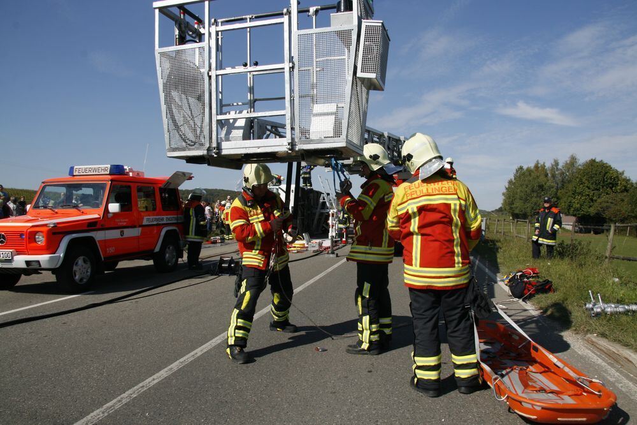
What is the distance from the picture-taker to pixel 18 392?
145 inches

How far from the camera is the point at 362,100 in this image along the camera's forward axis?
5.04m

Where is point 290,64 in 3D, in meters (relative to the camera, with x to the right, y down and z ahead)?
(-0.31, -1.62, 4.77)

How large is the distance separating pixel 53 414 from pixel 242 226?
2.18m

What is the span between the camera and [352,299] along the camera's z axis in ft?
24.0

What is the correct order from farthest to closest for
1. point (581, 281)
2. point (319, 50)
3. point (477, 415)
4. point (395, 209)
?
point (581, 281) → point (319, 50) → point (395, 209) → point (477, 415)

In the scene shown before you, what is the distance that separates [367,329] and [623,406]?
2.21m

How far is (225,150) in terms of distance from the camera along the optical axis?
4.88 m

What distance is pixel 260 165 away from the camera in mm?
4688

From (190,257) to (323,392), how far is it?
800 cm

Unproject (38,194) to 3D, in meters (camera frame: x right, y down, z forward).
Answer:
(-5.83, -0.38, 9.10)

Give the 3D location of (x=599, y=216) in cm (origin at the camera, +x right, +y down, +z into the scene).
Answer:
(4402, 65, 6856)

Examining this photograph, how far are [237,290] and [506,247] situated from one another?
1311 cm

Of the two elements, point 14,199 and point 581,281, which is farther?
point 14,199

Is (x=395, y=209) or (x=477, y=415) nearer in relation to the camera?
(x=477, y=415)

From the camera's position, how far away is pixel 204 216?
432 inches

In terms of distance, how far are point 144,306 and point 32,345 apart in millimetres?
2047

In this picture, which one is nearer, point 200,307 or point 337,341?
point 337,341

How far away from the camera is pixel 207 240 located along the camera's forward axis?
1953 cm

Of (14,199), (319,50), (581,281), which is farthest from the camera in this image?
(14,199)

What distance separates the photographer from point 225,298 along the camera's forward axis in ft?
24.6

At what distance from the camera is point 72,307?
22.5 ft

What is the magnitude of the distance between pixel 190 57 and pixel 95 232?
16.2 feet
